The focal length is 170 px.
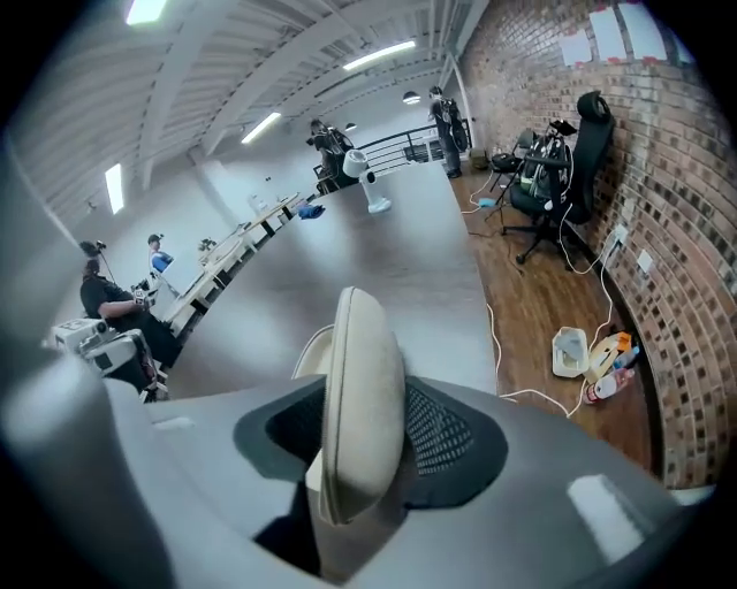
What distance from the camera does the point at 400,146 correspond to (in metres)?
3.610

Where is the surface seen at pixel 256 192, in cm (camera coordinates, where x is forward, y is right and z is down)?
(381.0, -310.8, -269.6)

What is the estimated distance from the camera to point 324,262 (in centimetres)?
38.0

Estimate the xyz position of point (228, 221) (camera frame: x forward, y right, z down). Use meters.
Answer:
(3.374, -3.490, -1.740)

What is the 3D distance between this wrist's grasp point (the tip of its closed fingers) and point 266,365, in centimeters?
21.2

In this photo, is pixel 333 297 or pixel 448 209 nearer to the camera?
pixel 333 297

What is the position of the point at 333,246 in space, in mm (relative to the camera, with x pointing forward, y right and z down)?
(419, -95, -114)

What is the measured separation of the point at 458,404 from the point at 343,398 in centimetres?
5.9

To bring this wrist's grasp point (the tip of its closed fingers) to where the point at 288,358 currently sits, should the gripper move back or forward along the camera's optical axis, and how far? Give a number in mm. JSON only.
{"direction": "forward", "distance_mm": 124}

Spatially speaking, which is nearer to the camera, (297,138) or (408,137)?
(408,137)

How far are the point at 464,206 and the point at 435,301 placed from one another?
7.061 ft

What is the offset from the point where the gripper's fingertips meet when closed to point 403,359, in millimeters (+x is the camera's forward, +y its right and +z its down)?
(72, 41, 19)

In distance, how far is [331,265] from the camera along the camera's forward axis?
0.361 metres

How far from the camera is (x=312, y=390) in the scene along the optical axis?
0.082 metres

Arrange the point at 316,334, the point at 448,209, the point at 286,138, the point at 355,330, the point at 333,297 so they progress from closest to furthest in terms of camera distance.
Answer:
the point at 355,330
the point at 316,334
the point at 333,297
the point at 448,209
the point at 286,138

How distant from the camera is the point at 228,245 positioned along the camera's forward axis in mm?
1321

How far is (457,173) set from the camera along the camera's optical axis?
2.632m

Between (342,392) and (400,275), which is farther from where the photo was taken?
(400,275)

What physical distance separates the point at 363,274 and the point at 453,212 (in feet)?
0.796

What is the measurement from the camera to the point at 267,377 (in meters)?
0.218

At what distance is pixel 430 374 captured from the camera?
15.7cm

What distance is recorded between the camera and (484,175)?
7.536 ft

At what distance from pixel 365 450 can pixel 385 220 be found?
1.438 ft

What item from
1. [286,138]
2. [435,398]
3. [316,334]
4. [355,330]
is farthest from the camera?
[286,138]

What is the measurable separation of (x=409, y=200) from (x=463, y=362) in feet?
1.480

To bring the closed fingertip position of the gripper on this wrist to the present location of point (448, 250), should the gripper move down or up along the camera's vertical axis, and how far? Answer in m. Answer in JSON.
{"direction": "up", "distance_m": 0.122}

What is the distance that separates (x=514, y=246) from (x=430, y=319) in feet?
4.797
